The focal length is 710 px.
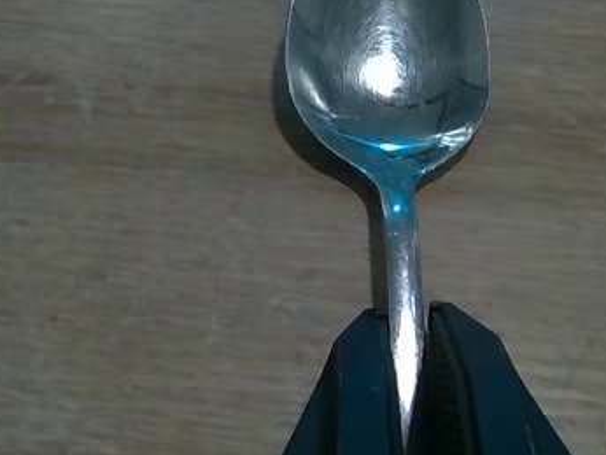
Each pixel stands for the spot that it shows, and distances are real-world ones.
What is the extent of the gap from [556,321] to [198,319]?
2.27 inches

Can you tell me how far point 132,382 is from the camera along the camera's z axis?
0.107m

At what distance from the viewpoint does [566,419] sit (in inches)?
4.14

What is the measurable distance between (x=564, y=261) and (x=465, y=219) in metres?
0.018

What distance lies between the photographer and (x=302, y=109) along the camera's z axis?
119 mm

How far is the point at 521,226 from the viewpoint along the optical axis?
125 mm

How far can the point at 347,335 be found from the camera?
92mm

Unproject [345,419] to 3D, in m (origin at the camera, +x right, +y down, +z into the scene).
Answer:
(0.005, 0.021, 0.077)

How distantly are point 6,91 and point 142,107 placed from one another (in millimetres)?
27

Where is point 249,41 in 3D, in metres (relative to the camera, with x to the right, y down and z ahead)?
(-0.011, -0.039, 0.150)

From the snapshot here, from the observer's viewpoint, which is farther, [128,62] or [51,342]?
[128,62]

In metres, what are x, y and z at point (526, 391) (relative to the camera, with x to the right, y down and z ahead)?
(0.026, 0.019, 0.082)

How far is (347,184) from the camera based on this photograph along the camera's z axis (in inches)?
4.81

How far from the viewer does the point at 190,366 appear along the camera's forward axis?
10.8 cm

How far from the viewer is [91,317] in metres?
0.112

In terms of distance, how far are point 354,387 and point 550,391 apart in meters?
0.042

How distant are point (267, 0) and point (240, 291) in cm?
7.2

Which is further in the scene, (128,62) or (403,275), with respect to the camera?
(128,62)

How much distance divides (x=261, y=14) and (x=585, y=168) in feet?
0.244

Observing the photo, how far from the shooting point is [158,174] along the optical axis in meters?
0.129
